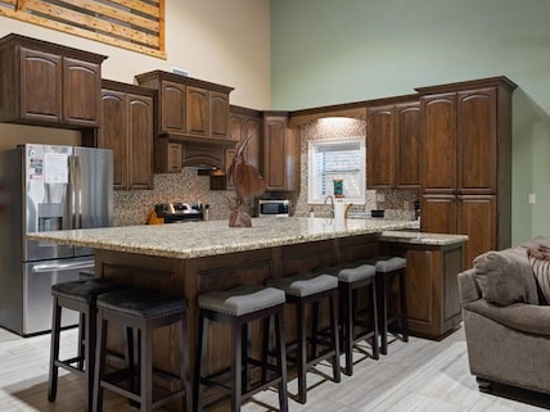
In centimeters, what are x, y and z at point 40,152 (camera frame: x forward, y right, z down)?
(432, -218, -50)

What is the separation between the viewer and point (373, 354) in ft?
12.2

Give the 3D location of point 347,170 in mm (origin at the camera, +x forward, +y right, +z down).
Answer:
(7244, 1087, -546)

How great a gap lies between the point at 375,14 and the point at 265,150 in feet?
8.36

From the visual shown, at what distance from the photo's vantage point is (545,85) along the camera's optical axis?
5624mm

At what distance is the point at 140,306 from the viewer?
236 centimetres

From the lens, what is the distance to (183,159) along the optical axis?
6.09 meters

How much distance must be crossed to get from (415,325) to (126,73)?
443cm

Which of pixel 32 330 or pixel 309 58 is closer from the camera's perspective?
pixel 32 330

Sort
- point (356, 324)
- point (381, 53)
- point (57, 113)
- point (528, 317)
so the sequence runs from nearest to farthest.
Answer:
point (528, 317) < point (356, 324) < point (57, 113) < point (381, 53)

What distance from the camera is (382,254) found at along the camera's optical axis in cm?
444

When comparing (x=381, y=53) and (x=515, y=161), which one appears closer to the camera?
(x=515, y=161)

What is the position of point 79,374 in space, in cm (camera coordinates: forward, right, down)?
(273, -113, 97)

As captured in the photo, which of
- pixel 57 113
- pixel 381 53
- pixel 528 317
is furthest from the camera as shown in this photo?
pixel 381 53

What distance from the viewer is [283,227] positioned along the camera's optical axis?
3543 mm

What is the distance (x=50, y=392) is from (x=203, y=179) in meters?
4.28

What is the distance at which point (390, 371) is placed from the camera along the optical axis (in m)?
3.48

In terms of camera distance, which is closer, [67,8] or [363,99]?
[67,8]

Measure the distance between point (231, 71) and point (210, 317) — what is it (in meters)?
5.61

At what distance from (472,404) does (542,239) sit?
1930 millimetres

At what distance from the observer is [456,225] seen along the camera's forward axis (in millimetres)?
5650

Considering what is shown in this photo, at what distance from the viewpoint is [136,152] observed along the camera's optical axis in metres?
5.59

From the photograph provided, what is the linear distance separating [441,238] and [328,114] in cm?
324
